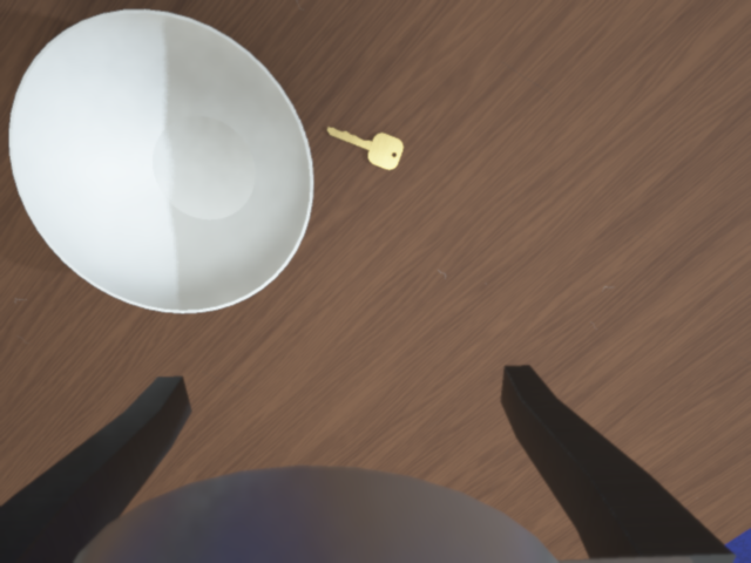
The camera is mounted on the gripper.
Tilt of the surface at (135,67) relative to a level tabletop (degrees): 49
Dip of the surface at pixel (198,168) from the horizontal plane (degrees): 0
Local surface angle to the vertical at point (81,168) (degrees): 38
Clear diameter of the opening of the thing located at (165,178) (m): 0.165
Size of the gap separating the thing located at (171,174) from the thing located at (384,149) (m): 0.037
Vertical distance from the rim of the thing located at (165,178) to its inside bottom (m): 0.066
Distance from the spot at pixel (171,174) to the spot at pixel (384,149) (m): 0.155
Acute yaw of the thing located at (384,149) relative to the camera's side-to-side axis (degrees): 21
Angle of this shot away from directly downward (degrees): 19
